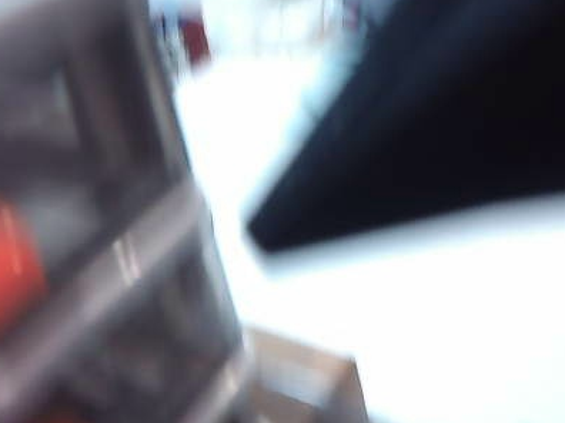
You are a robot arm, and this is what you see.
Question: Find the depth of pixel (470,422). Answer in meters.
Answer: 0.307m.

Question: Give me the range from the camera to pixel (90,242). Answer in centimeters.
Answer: 13.1cm.

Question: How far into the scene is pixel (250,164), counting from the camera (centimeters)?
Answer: 55.2cm.

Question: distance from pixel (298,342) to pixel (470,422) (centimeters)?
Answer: 11.6cm.

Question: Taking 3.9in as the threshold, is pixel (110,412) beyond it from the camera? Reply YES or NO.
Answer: YES.

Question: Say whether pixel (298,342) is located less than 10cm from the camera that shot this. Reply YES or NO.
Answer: NO.

